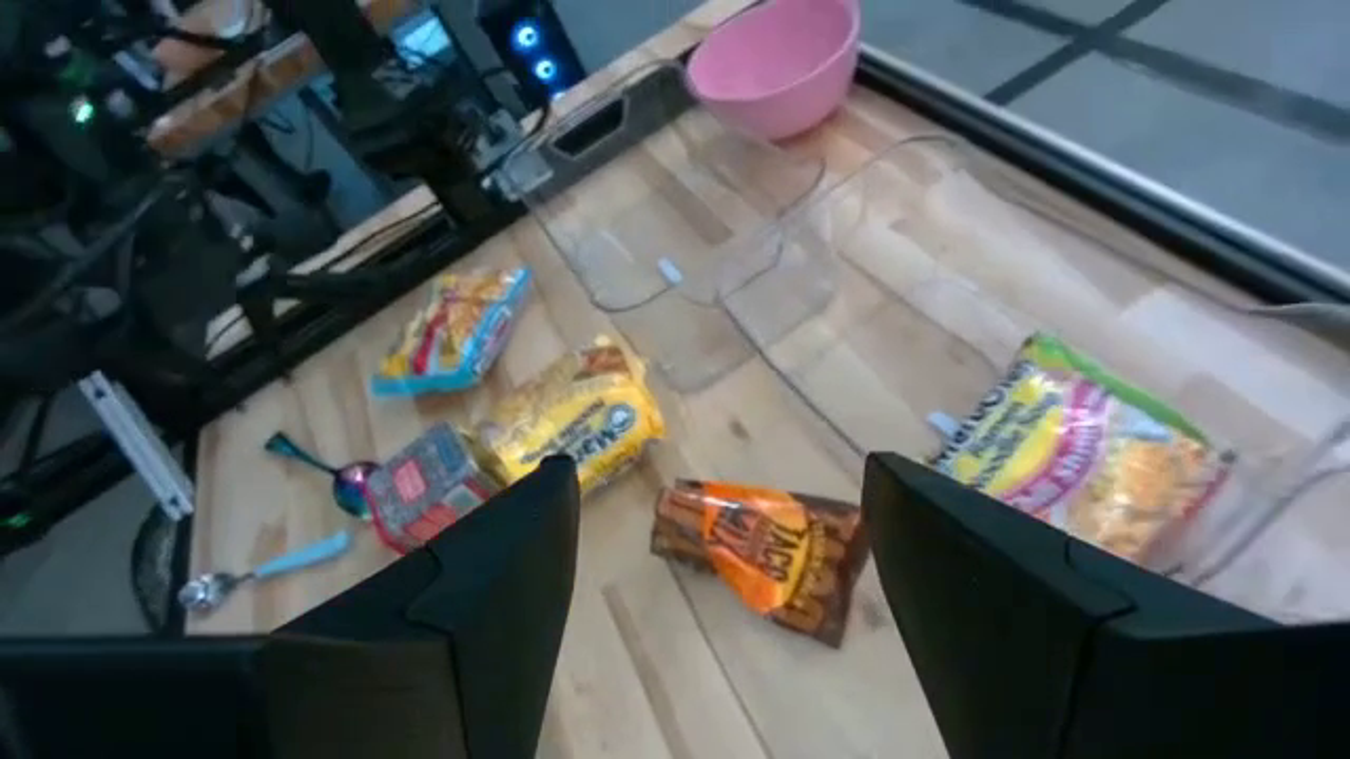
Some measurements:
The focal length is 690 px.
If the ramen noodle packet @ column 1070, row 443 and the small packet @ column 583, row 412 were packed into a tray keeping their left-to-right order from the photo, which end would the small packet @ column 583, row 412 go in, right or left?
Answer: left
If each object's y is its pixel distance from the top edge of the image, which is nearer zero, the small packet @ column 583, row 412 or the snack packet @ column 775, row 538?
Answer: the small packet
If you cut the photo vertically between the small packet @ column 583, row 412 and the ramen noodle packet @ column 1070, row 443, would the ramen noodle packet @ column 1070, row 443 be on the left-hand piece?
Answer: no
